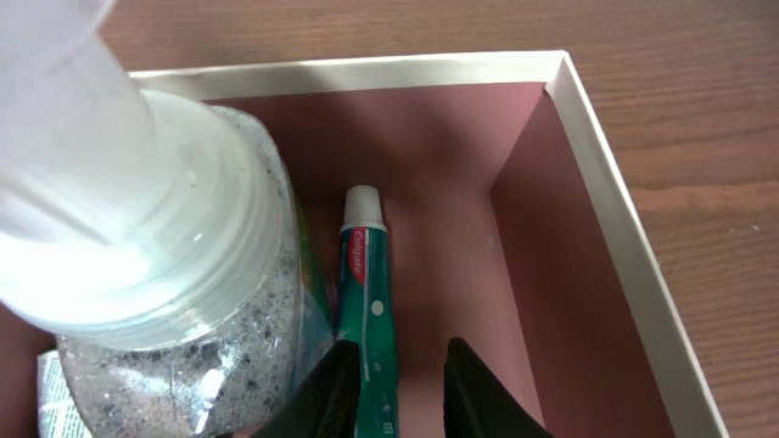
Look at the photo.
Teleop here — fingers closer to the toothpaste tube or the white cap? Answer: toothpaste tube
